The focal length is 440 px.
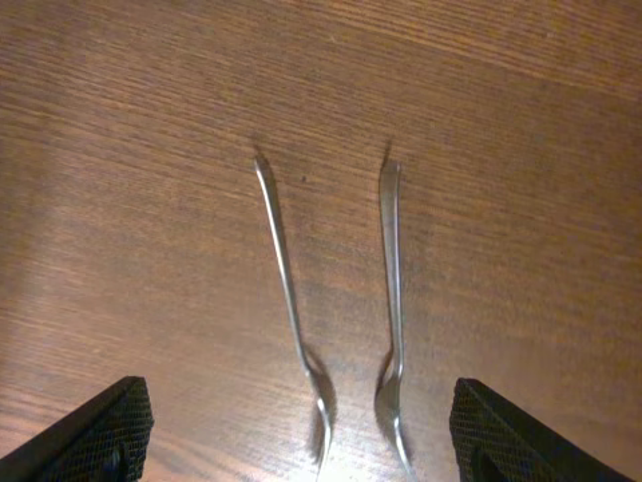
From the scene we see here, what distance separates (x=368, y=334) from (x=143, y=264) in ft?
0.443

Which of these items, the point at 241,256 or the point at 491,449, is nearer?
the point at 491,449

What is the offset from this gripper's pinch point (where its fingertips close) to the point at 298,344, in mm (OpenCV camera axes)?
(-7, 25, 156)

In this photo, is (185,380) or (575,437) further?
(575,437)

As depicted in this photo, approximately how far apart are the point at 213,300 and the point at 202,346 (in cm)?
2.8

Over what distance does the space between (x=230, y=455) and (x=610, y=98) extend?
11.87 inches

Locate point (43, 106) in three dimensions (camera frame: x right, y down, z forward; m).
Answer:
(-0.152, -0.074, 0.227)

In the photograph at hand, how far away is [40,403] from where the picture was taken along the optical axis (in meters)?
0.245

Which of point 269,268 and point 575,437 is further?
point 575,437

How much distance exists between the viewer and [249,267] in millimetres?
245

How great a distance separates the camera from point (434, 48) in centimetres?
24.1

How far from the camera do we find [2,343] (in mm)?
239

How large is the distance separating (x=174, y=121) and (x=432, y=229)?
0.514ft

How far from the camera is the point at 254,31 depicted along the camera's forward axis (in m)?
0.232

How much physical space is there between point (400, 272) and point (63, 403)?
0.695ft

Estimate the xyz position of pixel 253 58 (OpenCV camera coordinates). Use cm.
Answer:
(-3.7, -10.0, 23.4)

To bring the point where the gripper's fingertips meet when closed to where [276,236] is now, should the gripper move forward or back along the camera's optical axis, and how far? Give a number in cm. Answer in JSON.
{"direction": "forward", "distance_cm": 14.9}

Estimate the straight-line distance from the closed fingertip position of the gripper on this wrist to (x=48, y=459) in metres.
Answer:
0.049

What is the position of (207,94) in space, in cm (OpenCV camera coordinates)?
(-6.2, -8.0, 23.4)

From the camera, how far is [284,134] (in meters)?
0.239

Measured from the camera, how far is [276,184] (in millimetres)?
242

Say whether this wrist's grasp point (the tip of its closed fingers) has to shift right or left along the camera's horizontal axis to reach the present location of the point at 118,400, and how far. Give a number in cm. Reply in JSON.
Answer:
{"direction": "left", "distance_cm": 3.2}

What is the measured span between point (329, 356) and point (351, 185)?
0.328 ft

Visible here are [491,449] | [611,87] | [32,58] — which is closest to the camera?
[491,449]

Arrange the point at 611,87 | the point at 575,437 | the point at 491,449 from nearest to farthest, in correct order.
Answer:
the point at 491,449 → the point at 611,87 → the point at 575,437

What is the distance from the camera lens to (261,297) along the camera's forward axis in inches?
9.76

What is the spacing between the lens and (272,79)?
23.6cm
